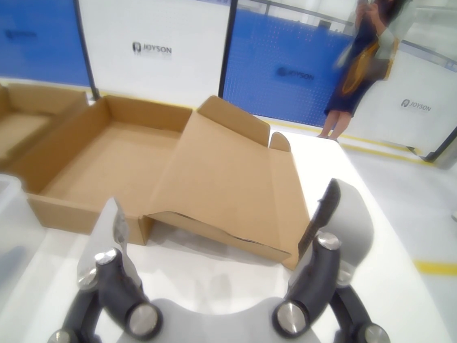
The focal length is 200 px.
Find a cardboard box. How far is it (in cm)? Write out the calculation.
Pixel: (206, 172)
Edges: (33, 146), (301, 190)
Size in pixels = sqrt((301 - 33)**2 + (190 - 146)**2) = 272 px
Real size ~ 49.0 cm
Distance from the camera = focal length * real size / size in pixels = 200 * 49.0 / 272 = 36.0 cm
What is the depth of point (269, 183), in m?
0.397
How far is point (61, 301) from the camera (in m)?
0.219
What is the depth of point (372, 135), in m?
2.536
